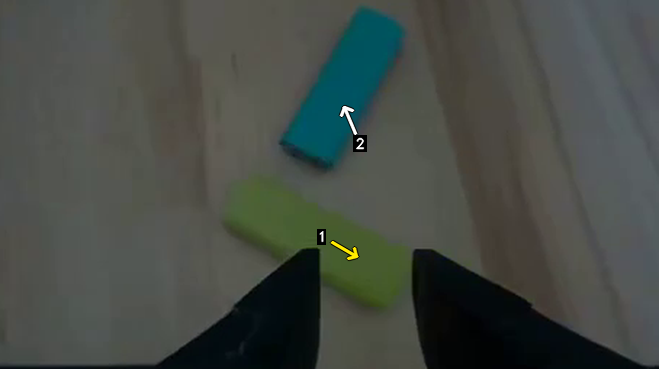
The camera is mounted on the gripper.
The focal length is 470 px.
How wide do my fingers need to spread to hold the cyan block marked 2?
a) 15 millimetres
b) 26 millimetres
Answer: b)
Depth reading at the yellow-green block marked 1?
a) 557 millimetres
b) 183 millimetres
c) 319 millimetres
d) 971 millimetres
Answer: b)
